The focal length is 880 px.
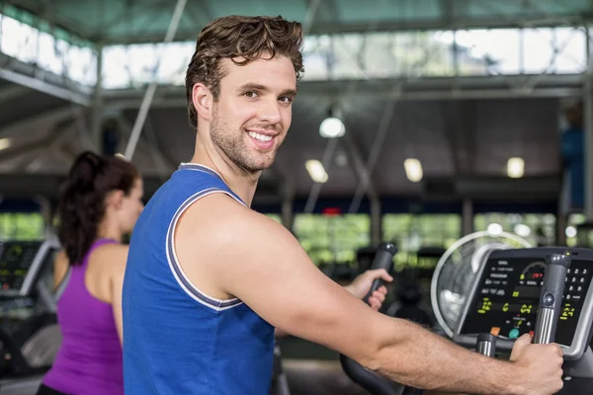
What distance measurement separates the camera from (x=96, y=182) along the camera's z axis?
8.48 feet

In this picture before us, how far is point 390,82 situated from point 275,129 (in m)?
14.9

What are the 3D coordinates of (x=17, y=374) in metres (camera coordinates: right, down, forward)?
(-1.33, 0.84, 4.18)

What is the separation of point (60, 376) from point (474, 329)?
115cm

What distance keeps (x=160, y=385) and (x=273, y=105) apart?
1.59 feet

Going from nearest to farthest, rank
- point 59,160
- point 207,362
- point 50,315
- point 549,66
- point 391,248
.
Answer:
1. point 207,362
2. point 391,248
3. point 50,315
4. point 549,66
5. point 59,160

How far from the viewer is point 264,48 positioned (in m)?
1.42

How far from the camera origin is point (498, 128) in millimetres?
17594

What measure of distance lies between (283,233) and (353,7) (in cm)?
1479

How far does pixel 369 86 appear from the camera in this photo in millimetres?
16672

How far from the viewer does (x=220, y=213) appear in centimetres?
127

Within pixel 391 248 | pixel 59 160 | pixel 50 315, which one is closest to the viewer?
pixel 391 248

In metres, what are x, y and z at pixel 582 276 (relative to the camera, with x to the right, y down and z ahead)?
(0.58, 0.16, 1.78)

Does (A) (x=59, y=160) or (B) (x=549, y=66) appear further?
(A) (x=59, y=160)

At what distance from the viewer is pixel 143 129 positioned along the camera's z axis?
1919cm

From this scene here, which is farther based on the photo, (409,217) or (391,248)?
(409,217)

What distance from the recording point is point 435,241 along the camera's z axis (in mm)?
20062

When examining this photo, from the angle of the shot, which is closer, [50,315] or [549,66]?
[50,315]

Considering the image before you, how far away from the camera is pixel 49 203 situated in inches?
779

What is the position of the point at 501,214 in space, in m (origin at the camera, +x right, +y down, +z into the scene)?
(4.38, 0.37, 18.75)

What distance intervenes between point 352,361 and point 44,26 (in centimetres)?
1412

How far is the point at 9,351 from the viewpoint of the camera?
4.25 m

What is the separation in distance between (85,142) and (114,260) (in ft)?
55.0
